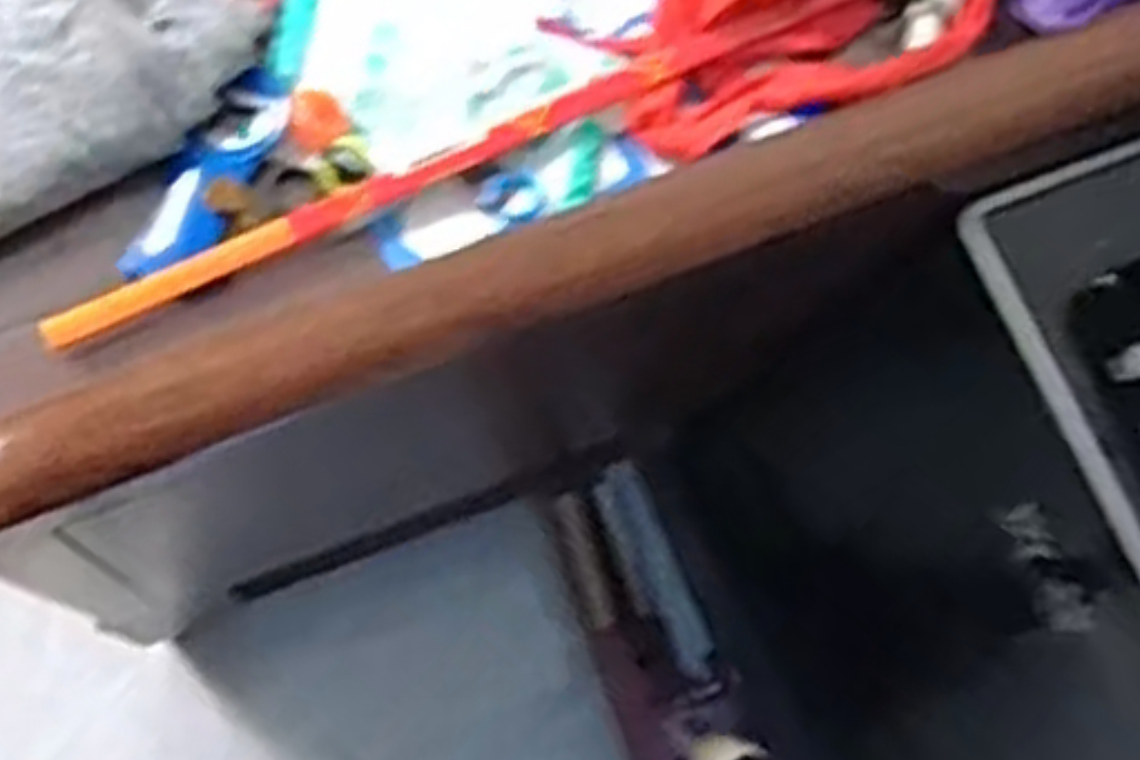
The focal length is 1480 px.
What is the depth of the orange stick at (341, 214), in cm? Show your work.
Opposite edges: (40, 344), (719, 40)
Physical span ≈ 31.3 cm
Span in the image = sqrt((719 - 40)^2 + (344 - 40)^2) = 744 px
Depth = focal length * physical span / span in the image = 1480 * 31.3 / 744 = 62.3 cm
